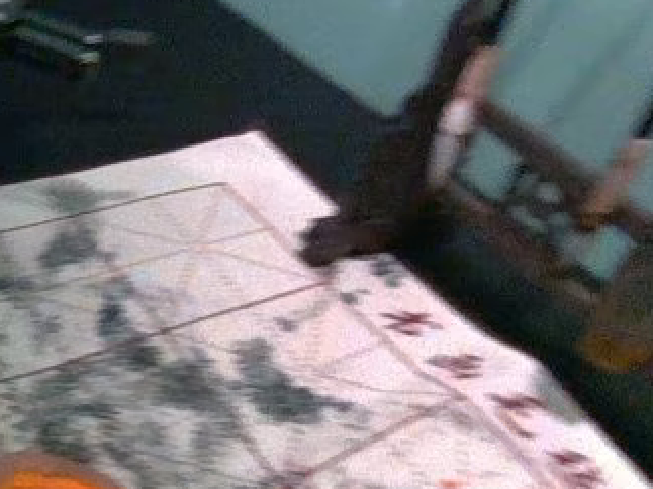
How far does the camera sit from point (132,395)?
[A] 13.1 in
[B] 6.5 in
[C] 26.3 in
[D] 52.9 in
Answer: [A] 13.1 in
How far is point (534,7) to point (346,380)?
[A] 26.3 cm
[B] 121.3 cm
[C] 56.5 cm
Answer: [A] 26.3 cm
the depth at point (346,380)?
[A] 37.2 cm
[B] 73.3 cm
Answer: [A] 37.2 cm
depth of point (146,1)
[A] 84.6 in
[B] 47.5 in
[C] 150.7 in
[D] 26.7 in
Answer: [D] 26.7 in
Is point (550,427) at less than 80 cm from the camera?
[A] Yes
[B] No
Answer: [A] Yes
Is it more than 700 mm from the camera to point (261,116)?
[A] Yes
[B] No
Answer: [B] No
